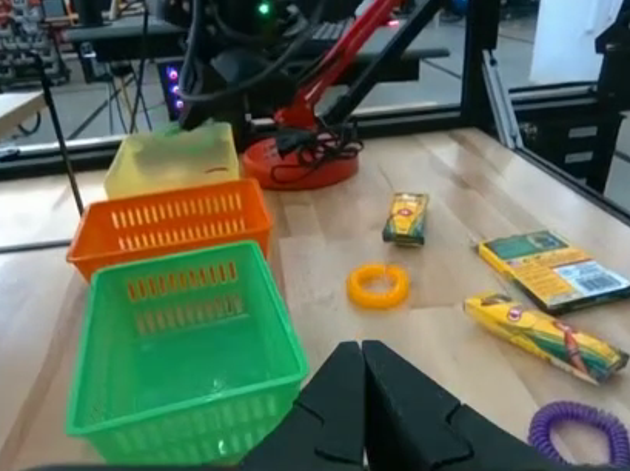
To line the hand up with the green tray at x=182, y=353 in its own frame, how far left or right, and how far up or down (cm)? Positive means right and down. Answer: (-10.4, 11.4)
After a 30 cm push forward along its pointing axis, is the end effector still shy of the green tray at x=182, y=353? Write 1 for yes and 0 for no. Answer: 0
